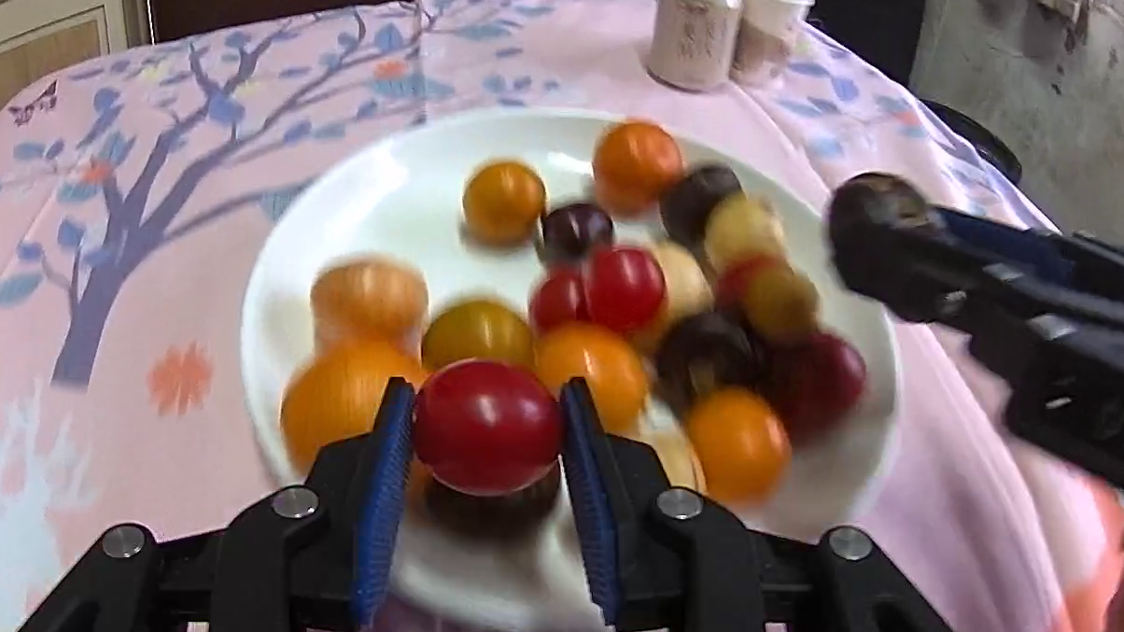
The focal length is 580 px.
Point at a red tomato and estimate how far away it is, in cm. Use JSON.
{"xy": [489, 427], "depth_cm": 10.5}
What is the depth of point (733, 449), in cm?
15.3
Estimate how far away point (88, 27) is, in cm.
85.2
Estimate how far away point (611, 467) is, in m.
0.086
